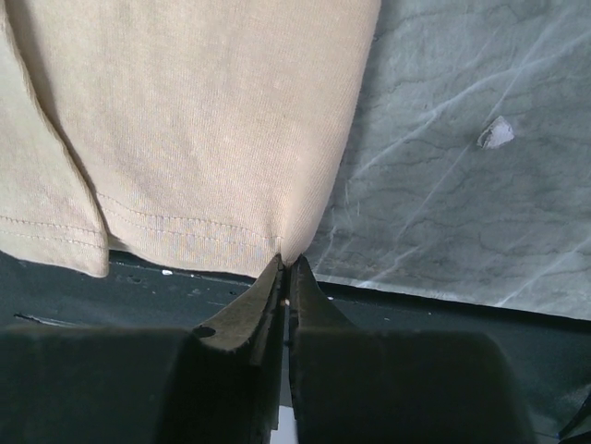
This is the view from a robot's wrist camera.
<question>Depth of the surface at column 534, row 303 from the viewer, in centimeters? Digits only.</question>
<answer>13.7</answer>
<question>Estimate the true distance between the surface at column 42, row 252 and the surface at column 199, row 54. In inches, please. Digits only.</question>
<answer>5.1</answer>
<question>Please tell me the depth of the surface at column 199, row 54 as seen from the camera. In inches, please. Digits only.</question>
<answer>4.0</answer>
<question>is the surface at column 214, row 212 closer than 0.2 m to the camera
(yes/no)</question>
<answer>Yes.</answer>
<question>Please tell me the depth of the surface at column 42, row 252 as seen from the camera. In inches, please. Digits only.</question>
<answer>6.7</answer>
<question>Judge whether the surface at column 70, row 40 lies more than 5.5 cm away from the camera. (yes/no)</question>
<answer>Yes.</answer>
